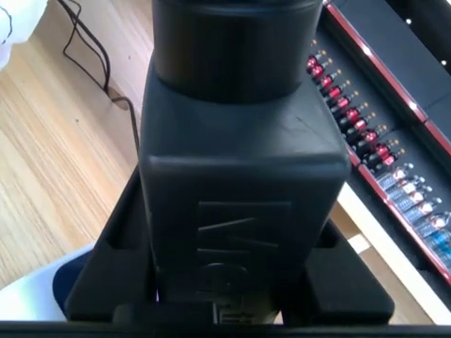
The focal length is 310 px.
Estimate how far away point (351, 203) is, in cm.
32.8
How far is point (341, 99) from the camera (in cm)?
166.3
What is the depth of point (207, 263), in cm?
6.9
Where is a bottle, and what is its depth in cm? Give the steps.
Pixel: (392, 177)
Endpoints: (380, 185), (413, 165)
Span in pixels = sqrt((413 - 380)^2 + (185 - 165)^2) = 39 px
Physical span ≈ 21.4 cm
Depth = focal length * physical span / span in pixels = 310 * 21.4 / 39 = 170.1 cm
